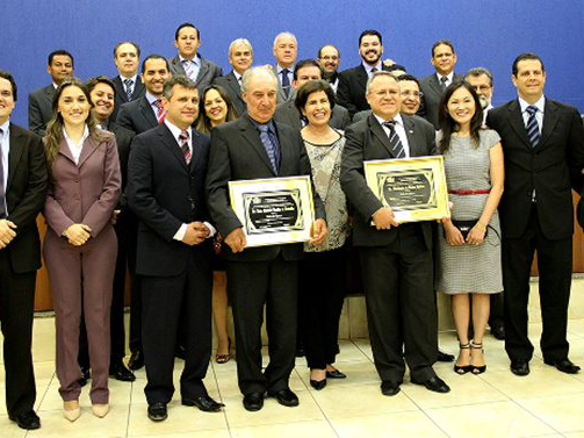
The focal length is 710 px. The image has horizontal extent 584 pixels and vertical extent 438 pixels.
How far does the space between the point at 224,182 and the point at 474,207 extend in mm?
1473

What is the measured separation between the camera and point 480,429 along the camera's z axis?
3.36 meters

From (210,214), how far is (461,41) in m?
4.82

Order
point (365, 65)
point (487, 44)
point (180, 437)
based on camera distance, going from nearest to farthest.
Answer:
point (180, 437) < point (365, 65) < point (487, 44)

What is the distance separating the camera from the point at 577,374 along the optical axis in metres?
4.18

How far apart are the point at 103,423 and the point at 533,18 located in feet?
20.3

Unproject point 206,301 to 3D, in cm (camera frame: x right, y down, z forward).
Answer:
(-45, 44, 377)

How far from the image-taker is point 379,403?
3782 mm

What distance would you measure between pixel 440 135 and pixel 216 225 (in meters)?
1.52

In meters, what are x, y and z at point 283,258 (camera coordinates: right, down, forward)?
(-0.04, 0.21, 3.75)

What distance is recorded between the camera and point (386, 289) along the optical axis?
158 inches

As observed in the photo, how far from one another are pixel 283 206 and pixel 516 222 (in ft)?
4.83

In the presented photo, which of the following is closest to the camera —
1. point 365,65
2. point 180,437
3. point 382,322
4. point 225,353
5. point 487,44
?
point 180,437

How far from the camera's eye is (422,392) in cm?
393

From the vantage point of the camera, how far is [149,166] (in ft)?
11.9

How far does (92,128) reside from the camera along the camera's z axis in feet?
12.4

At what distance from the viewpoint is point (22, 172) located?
3548 mm

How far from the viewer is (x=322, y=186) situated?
4029mm

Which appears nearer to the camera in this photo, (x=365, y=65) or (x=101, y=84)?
(x=101, y=84)

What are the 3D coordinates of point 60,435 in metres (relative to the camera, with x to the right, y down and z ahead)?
(-1.13, 1.05, 3.49)

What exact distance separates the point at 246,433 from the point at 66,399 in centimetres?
101

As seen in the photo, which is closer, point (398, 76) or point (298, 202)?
point (298, 202)

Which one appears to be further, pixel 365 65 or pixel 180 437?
pixel 365 65
